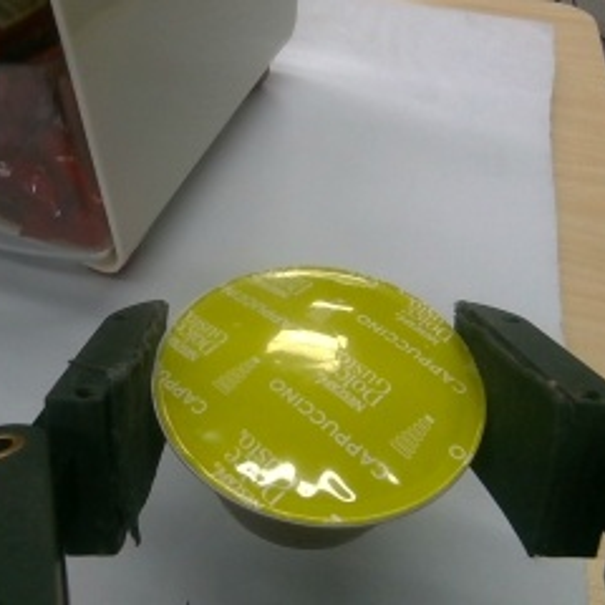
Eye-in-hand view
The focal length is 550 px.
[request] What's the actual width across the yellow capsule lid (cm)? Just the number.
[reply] 5.1
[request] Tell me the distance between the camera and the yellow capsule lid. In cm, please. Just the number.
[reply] 8.6
